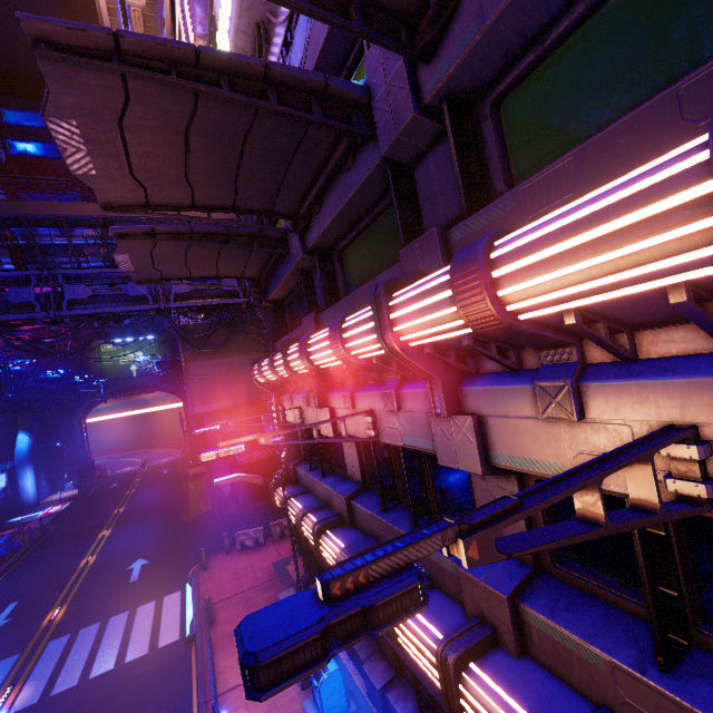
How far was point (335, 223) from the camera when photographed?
769 cm

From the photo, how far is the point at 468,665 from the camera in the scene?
4383mm

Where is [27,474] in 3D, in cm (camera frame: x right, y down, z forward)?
(-3581, 1279, 3878)

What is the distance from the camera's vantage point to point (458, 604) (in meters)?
5.48

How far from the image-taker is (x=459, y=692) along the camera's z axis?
429 cm

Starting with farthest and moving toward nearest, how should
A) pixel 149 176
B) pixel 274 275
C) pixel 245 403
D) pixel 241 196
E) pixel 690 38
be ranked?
pixel 245 403
pixel 274 275
pixel 241 196
pixel 149 176
pixel 690 38

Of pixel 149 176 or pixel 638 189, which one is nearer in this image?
pixel 638 189

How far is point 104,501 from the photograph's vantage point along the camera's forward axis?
36.4 metres

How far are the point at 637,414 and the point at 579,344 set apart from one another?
0.78 m

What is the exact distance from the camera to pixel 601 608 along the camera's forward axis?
3902mm

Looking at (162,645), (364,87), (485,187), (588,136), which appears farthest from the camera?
(162,645)

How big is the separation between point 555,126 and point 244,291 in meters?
21.3

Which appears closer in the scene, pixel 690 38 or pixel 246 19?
pixel 690 38

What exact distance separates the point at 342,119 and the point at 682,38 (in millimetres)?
4224

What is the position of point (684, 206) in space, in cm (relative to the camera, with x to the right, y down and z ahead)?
(170, -77, 184)

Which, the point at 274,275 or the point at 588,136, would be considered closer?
the point at 588,136

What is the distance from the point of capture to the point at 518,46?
3.82 metres

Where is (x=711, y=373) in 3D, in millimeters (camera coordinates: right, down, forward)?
(2475, 120, 2486)

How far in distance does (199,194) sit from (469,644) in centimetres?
885

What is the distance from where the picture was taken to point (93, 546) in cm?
2444

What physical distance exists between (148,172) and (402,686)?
41.0 ft

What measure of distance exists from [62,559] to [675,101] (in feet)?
108

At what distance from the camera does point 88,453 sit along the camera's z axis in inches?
1892
